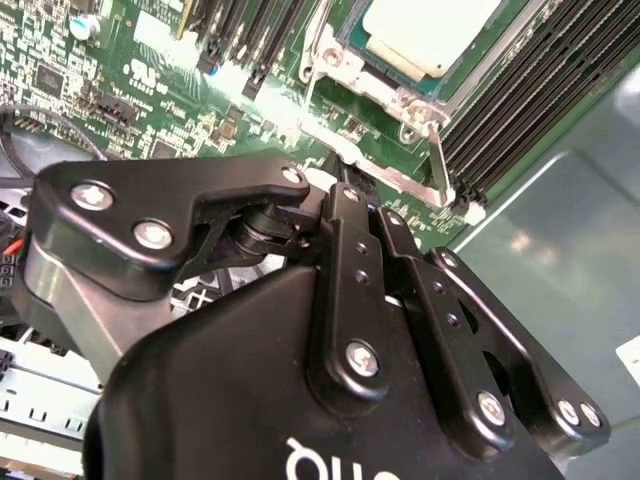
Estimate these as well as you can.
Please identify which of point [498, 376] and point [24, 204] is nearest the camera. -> point [498, 376]
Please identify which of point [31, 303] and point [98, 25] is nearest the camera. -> point [31, 303]
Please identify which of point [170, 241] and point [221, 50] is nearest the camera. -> point [170, 241]
